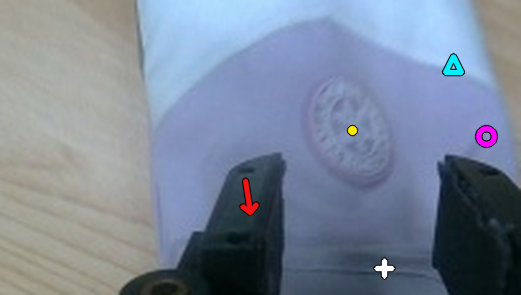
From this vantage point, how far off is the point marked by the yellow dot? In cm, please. 14.2 cm
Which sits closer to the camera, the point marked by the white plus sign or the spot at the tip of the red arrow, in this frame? The spot at the tip of the red arrow
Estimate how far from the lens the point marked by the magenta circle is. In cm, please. 15.2 cm
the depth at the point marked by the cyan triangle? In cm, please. 15.9 cm
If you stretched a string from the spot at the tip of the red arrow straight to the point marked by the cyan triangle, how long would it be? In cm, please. 10.0 cm
